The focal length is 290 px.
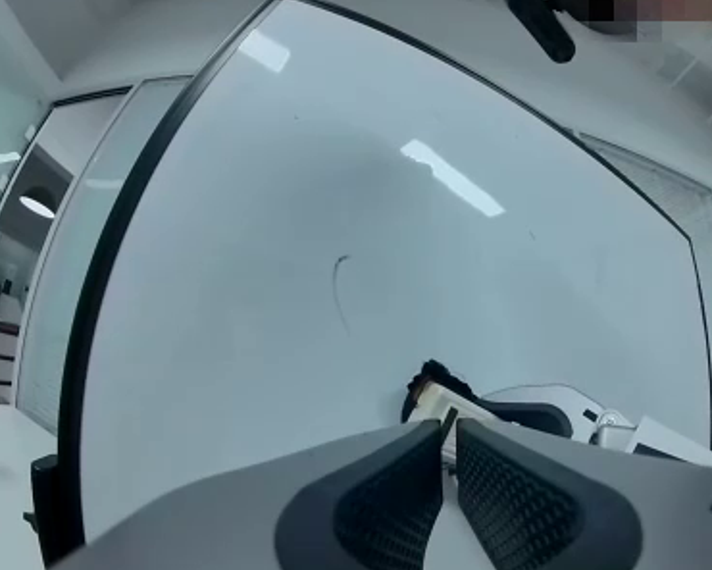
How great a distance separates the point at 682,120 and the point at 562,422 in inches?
92.97

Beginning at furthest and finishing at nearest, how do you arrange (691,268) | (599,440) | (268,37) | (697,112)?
(697,112) → (691,268) → (268,37) → (599,440)

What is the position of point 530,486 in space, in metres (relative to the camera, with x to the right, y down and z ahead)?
(0.043, 0.055, 0.058)

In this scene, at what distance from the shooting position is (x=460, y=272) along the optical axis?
27.9 centimetres

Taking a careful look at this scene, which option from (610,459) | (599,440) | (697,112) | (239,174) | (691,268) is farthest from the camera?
(697,112)

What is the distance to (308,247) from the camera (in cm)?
25.2

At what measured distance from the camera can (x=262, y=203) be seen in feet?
0.825

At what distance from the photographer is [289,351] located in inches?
9.01

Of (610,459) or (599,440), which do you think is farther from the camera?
(599,440)

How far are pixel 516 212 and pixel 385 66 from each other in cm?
25.5

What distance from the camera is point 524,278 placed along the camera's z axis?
0.297 m

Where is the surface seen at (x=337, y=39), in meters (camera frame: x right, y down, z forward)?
(-0.043, -0.310, 0.317)

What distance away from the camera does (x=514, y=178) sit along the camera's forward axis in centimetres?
33.1

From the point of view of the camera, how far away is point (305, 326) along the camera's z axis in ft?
0.774

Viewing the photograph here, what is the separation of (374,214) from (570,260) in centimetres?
28.0

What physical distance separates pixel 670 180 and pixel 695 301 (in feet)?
3.355

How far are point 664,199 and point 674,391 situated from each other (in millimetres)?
1183

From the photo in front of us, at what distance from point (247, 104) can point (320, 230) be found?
153 millimetres

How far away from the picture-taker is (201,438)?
0.200 meters

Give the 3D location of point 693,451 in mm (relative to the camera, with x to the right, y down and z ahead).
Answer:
(155, 87, 67)

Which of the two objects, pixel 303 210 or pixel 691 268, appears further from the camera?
pixel 691 268

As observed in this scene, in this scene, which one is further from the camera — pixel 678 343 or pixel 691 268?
pixel 691 268

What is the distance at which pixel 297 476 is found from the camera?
0.236 ft
